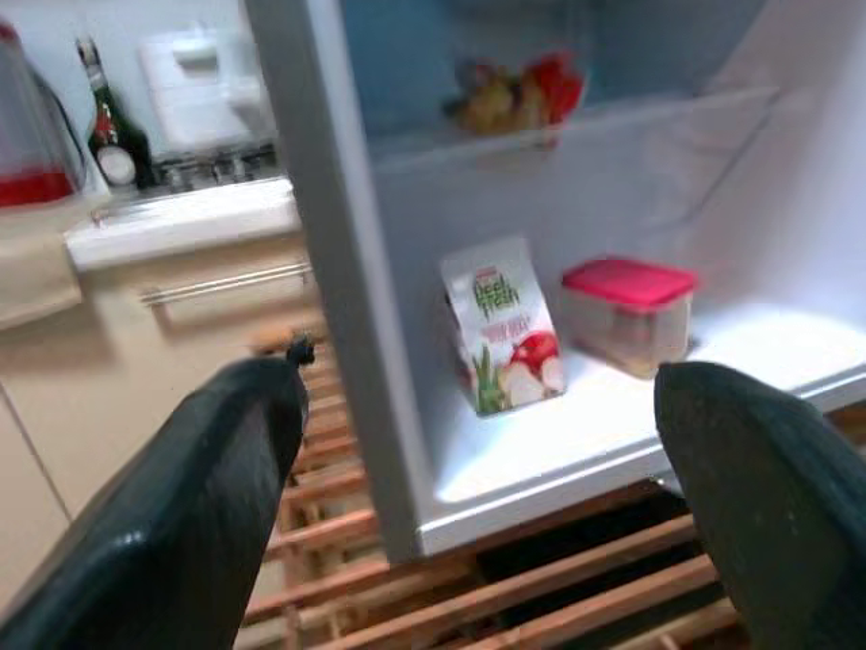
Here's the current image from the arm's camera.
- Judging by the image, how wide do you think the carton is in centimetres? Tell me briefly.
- The breadth of the carton is about 7.4 centimetres.
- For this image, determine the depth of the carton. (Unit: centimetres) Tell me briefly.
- In this image, the depth of the carton is roughly 40.4 centimetres.
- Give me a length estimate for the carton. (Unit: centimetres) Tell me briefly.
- Lengthwise, the carton comes in at around 12.6 centimetres.
